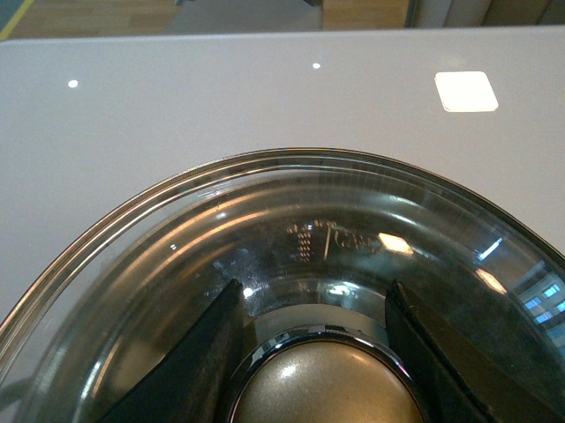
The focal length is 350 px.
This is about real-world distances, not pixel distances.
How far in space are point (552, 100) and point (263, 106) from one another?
33.7 cm

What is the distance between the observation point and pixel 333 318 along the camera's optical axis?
0.283 feet

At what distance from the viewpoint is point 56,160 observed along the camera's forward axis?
394mm

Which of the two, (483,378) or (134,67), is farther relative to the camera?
(134,67)

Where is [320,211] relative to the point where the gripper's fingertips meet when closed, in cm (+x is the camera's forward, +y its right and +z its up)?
(8.4, 1.1, 2.4)

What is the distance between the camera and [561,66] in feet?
1.42

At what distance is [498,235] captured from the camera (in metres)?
0.17

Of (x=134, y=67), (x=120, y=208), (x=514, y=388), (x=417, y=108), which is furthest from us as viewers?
(x=134, y=67)

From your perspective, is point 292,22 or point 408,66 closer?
point 408,66

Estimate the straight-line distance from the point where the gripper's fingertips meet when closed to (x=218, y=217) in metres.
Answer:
0.10

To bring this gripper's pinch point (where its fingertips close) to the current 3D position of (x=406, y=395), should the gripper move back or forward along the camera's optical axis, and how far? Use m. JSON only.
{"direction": "back", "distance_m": 0.027}

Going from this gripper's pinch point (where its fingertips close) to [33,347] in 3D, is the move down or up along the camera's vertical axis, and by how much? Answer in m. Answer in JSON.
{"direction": "down", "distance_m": 0.032}

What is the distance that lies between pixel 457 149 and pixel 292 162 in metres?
0.26

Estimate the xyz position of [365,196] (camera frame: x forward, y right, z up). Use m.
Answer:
(0.186, 0.044, 0.011)

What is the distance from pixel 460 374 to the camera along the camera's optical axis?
64 millimetres

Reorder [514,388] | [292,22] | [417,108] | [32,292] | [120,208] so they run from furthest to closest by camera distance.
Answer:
[292,22]
[417,108]
[120,208]
[32,292]
[514,388]

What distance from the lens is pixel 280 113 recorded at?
413mm

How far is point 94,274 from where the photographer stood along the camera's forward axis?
0.530ft

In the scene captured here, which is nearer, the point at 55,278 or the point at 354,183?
the point at 55,278

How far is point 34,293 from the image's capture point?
0.14m

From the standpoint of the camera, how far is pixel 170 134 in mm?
406

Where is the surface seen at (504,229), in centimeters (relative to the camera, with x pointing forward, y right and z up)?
(16.6, 10.6, -0.6)

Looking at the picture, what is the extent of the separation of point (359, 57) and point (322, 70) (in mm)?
56

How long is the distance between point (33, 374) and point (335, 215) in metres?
0.15

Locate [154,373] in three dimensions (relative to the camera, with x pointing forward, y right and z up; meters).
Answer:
(0.065, -0.024, -0.029)

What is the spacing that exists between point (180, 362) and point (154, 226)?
121 millimetres
